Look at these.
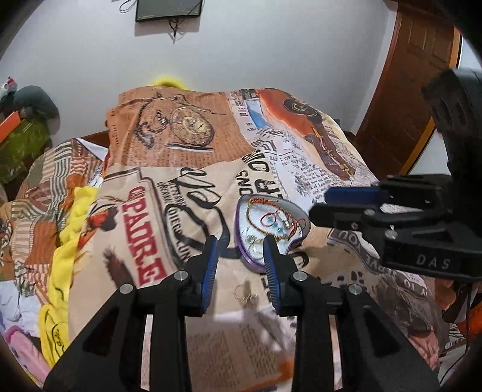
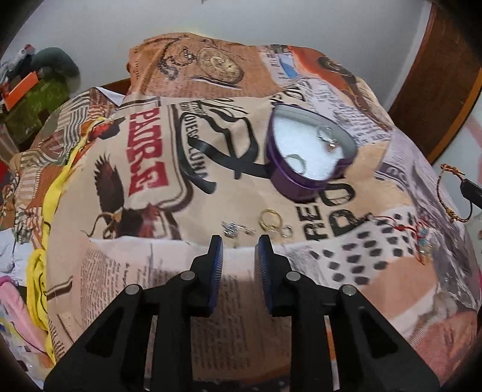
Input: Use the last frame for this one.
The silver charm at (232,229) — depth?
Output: Roughly 14.0 centimeters
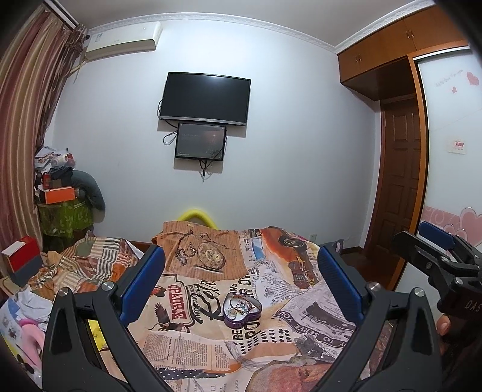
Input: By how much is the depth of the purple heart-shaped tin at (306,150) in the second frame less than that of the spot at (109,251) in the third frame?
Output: 66.2 centimeters
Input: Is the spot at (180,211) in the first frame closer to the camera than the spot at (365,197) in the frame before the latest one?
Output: No
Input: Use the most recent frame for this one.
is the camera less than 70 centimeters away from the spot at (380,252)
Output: No
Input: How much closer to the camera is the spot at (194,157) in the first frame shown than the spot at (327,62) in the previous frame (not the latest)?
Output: 6.7 centimeters
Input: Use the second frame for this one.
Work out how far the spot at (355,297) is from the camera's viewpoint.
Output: Roughly 5.8 centimeters
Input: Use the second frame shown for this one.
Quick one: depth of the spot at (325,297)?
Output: Roughly 6.5 centimeters
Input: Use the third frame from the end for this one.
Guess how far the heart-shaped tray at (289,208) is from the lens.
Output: Roughly 24.3 centimeters
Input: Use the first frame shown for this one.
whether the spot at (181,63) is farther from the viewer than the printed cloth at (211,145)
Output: Yes
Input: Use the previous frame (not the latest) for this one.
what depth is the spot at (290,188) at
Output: Roughly 15.4 centimeters
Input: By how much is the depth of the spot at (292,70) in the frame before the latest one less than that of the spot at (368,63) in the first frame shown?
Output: 73.8 centimeters
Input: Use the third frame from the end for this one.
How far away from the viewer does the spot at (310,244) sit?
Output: Roughly 24.0 centimeters
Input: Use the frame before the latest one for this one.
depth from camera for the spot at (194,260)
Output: Roughly 9.4 centimeters
